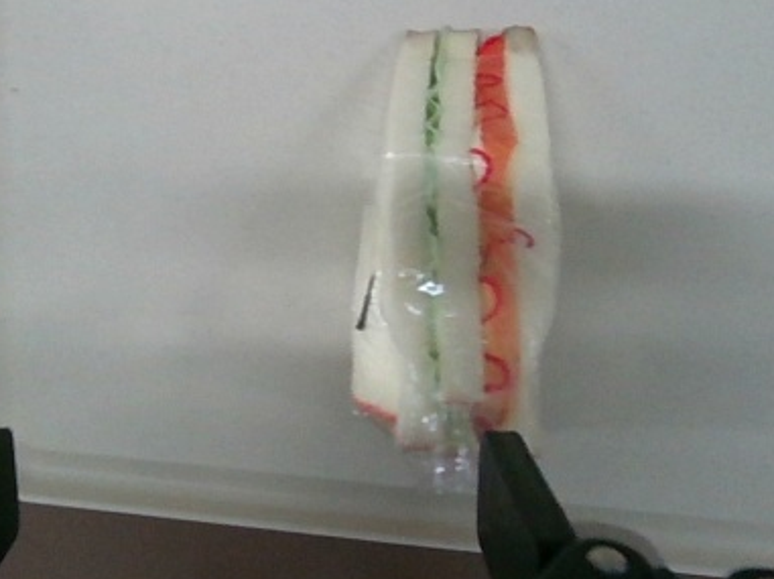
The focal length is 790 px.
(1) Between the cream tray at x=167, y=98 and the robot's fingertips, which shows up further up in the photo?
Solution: the cream tray at x=167, y=98
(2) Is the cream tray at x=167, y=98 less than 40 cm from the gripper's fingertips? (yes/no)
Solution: yes
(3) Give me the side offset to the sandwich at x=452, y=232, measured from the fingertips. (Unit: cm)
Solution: right 5.2 cm
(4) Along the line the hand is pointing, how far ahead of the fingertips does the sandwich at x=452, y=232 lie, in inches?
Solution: 2.6 in
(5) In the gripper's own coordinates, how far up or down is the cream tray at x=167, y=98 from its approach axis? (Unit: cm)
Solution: up 6.3 cm
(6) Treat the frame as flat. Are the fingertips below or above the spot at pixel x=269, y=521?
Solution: above
